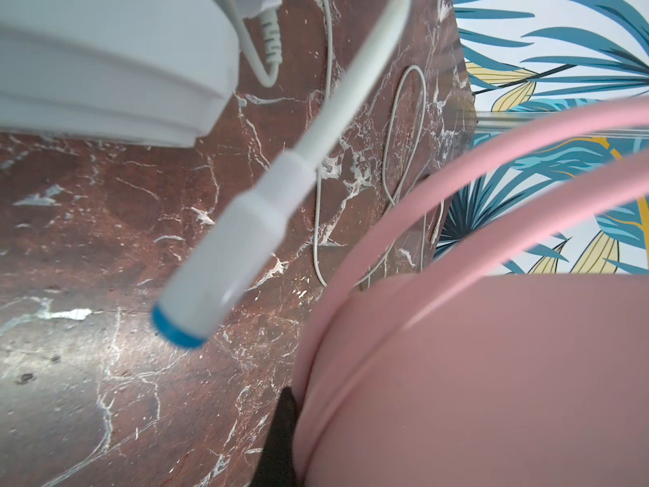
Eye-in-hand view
Q: Okay, point 323,18 versus point 37,365: which one's closer to the camera?
A: Point 37,365.
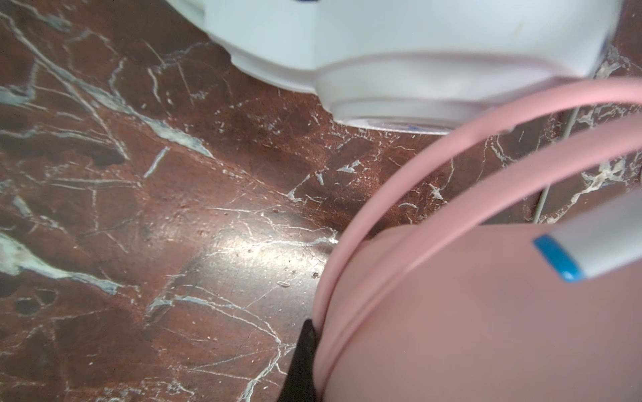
Q: Okay, point 181,195 versus point 383,167: which one's closer to the camera?
A: Point 181,195.
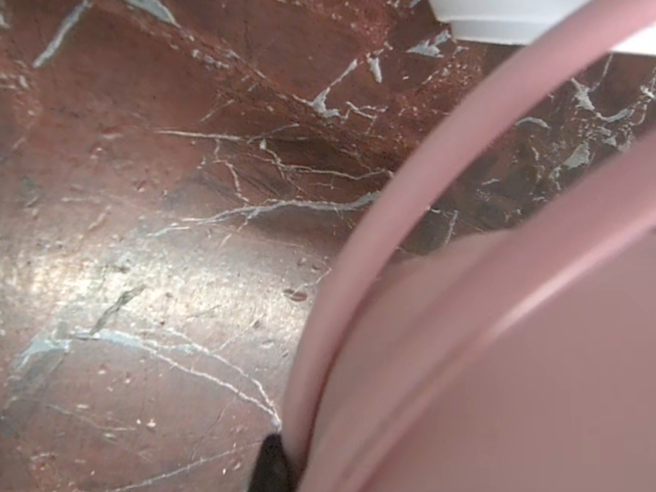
Q: Okay, point 141,90 versus point 150,344: which one's closer to the camera?
A: Point 141,90.
